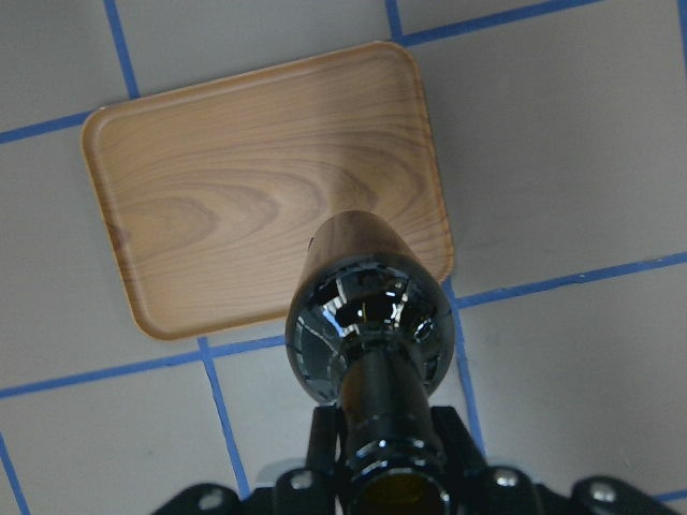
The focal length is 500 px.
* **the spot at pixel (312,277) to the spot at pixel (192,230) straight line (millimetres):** 282
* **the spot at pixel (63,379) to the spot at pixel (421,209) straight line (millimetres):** 392
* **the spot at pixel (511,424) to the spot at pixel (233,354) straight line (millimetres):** 282
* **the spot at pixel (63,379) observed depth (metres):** 0.498
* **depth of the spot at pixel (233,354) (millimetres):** 487
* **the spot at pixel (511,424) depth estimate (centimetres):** 48.9
